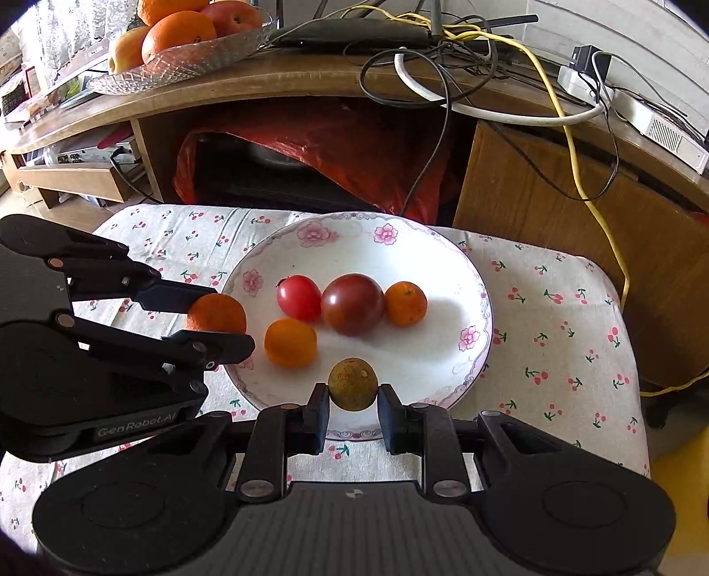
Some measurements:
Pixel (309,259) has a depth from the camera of 26 cm.
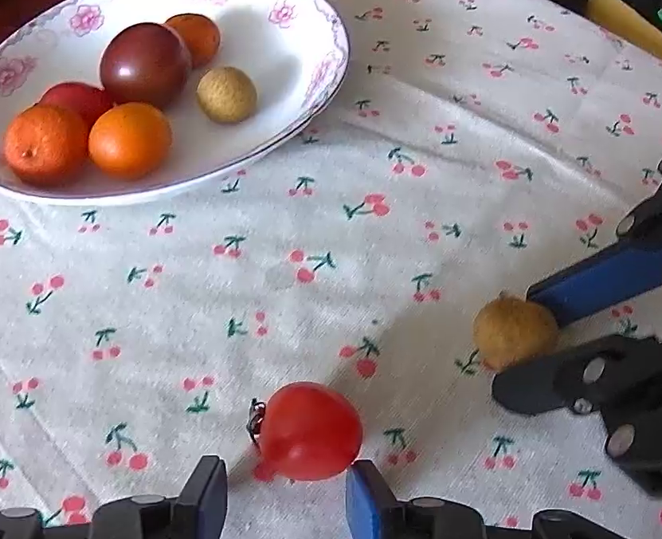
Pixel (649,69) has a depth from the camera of 29 cm.
